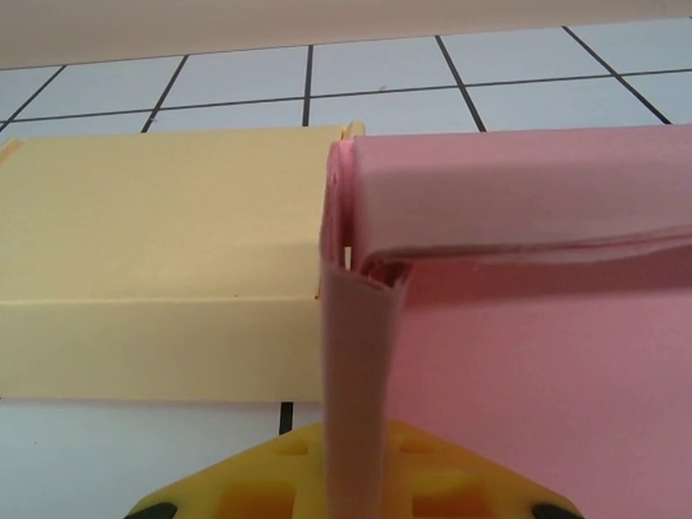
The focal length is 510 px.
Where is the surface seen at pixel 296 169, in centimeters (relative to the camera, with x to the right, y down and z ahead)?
(-1.8, -3.3, 18.4)

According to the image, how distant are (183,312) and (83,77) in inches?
12.95

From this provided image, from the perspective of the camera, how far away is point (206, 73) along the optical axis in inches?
14.64

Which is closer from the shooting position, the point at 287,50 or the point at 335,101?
the point at 335,101

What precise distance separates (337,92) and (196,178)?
17.5 centimetres

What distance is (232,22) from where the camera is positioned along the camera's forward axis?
0.427 metres

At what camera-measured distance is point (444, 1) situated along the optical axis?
1.378ft

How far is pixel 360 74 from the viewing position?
1.151ft

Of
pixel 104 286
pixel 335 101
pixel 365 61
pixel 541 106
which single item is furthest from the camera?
pixel 365 61

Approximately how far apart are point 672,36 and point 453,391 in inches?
14.79

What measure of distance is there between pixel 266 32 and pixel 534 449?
40.7 cm

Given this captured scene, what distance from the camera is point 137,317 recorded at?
14.1 cm

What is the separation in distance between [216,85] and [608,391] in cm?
31.8

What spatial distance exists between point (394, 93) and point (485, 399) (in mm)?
244

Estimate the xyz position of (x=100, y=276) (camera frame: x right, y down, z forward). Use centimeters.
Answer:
(-7.2, 0.5, 14.7)

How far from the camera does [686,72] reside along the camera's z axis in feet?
1.052

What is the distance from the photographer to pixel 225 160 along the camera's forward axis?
0.629 feet

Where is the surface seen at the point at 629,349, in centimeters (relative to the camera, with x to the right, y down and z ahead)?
(6.9, 2.2, 12.1)

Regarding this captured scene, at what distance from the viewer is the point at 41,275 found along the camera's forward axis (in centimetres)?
14.9

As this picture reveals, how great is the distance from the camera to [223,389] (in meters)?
0.155

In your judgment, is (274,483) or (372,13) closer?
(274,483)

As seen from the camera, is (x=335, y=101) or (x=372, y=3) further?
(x=372, y=3)

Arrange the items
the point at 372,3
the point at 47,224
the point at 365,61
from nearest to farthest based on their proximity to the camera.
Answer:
the point at 47,224, the point at 365,61, the point at 372,3
